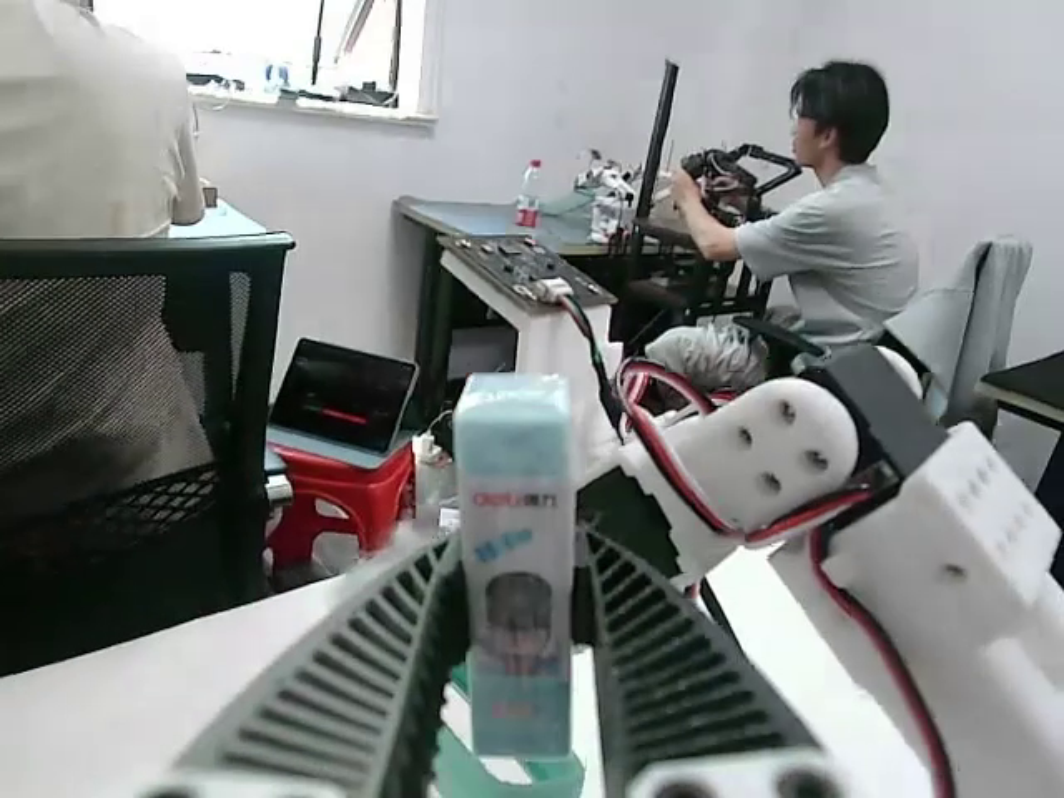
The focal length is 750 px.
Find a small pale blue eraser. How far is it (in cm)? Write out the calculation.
Location: (517, 551)
Opposite edges: (464, 566), (572, 566)
Span in the image = 572 − 464 = 108 px
Physical span ≈ 1.7 cm
Distance from the camera = focal length × physical span / span in the image = 750 × 1.7 / 108 = 11.8 cm
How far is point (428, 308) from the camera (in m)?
2.228
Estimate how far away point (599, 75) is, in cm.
239.9
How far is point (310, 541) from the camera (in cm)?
135.0
